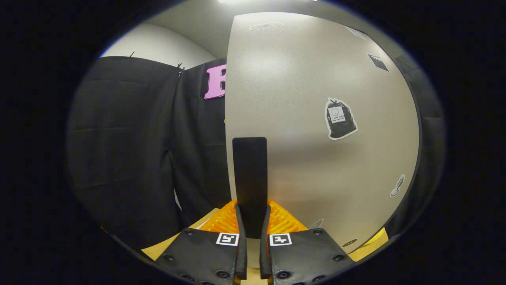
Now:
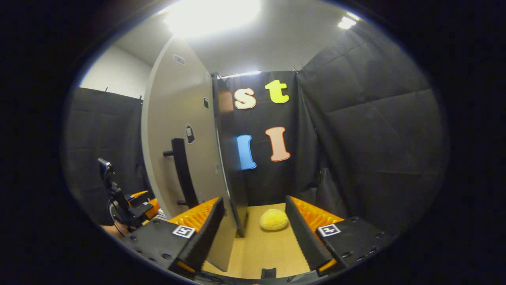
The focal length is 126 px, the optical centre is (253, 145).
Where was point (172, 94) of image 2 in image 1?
moved
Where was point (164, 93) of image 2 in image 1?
moved
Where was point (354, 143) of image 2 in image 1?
out of view
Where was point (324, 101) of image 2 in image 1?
out of view
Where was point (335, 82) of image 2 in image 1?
out of view
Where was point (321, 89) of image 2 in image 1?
out of view
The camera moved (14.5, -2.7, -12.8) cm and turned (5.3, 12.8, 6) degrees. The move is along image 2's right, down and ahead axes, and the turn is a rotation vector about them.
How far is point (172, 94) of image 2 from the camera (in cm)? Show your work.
Match in image 1: it moved, so can't triangulate
Estimated depth ~ 9.9 cm
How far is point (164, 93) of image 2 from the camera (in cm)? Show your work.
Match in image 1: it moved, so can't triangulate
Estimated depth ~ 8.7 cm
